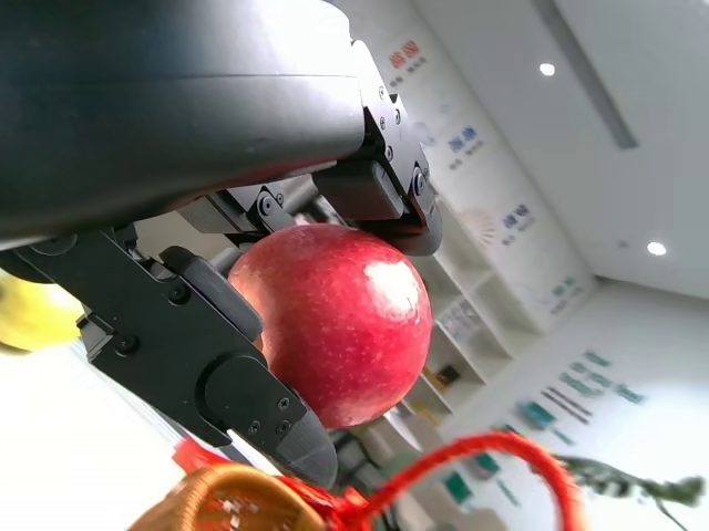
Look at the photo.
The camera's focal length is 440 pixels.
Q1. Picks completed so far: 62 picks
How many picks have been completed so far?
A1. 62 picks

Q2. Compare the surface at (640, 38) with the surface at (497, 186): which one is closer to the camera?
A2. The surface at (640, 38).

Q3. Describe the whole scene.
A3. A black robotic gripper holds a shiny red apple in a bright white room. Below it is part of a brown basket with a red handle, and a yellow object sits on a white surface at the left. The tilted background shows shelves, ceiling lights and a wall with colored markings.

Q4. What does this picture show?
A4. A black robot gripper is holding a red apple above a basket in a bright room with shelves.

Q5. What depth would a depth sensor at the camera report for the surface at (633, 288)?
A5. 355 cm.

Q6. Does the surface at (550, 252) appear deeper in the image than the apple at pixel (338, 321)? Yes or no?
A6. Yes.

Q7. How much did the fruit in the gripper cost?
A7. The photo can't show that.

